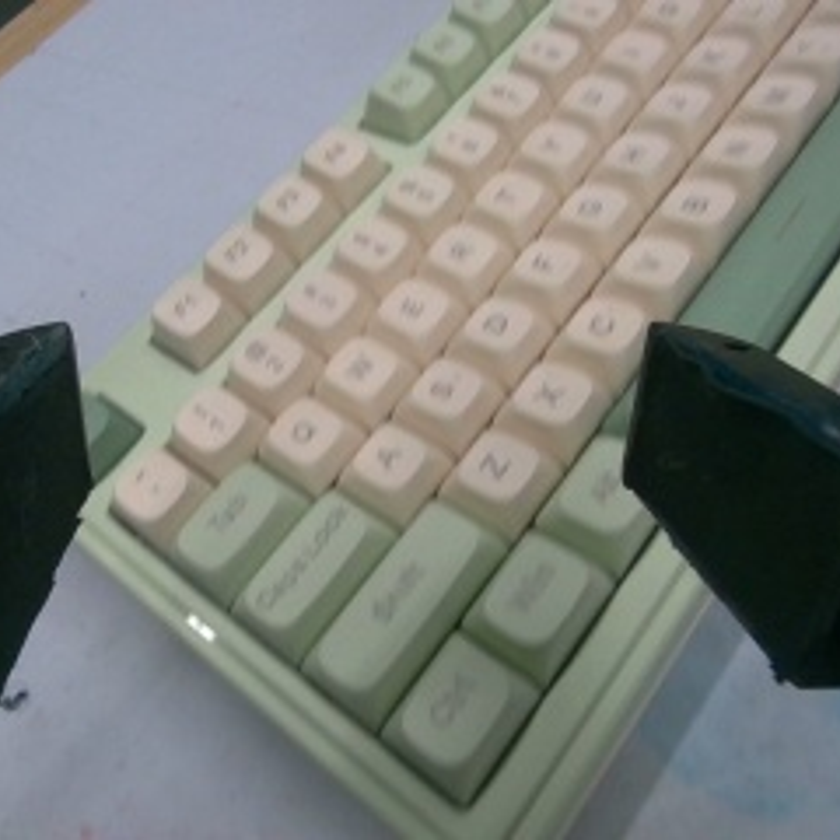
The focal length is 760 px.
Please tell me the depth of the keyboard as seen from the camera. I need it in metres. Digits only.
0.175

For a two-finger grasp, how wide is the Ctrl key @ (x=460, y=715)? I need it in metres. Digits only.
0.017

